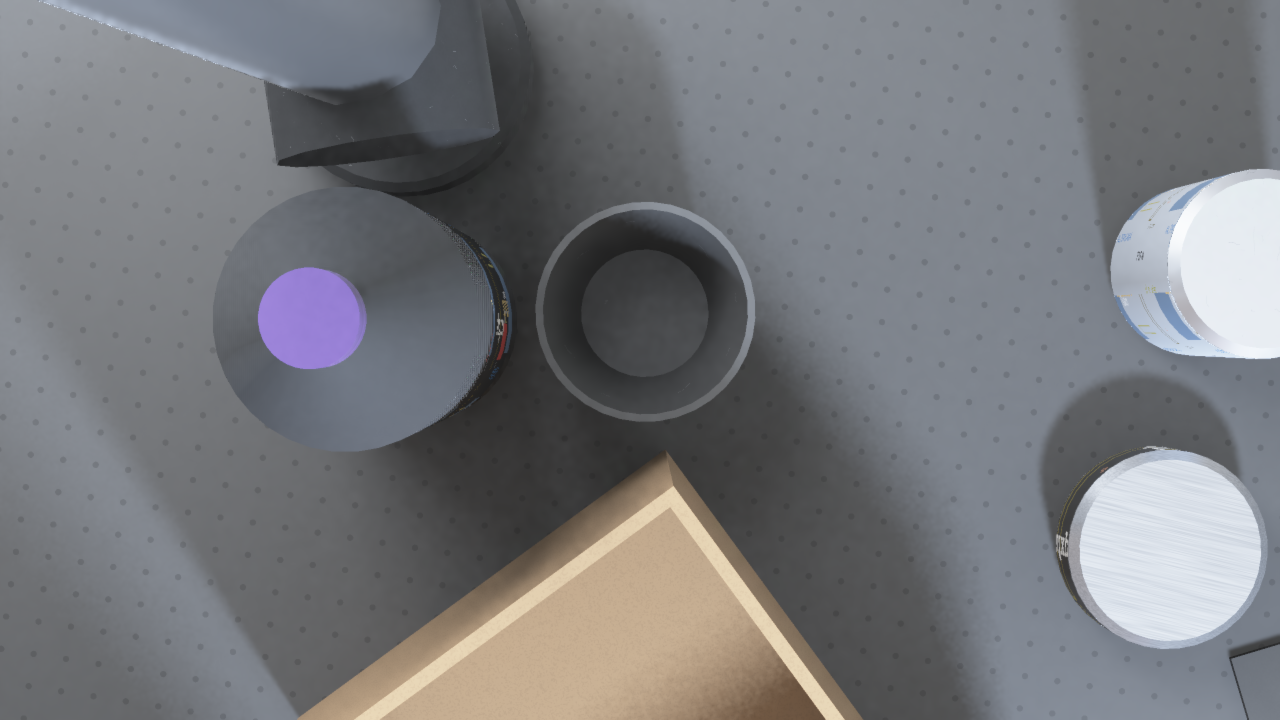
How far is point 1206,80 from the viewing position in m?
0.94

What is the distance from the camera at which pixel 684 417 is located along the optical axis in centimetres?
94.7

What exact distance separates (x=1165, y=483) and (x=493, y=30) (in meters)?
0.34

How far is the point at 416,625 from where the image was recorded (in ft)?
3.11

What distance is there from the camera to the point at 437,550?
0.95 meters

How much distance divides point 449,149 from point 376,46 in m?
0.20

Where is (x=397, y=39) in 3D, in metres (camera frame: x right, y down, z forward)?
(-0.082, -0.108, 0.727)

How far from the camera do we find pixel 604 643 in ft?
3.10

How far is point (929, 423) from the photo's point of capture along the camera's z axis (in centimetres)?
94.7

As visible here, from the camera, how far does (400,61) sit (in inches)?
29.39

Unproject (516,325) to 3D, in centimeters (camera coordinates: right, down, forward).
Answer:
(-5.4, -1.5, 94.3)

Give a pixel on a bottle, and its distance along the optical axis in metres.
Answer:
(359, 319), 0.635 metres

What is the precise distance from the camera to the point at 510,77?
910 millimetres

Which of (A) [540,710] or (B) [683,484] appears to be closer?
(B) [683,484]

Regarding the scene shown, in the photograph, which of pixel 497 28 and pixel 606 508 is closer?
pixel 606 508

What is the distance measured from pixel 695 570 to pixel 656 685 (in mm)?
53

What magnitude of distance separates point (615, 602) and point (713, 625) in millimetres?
44

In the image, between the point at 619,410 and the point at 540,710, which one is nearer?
the point at 619,410
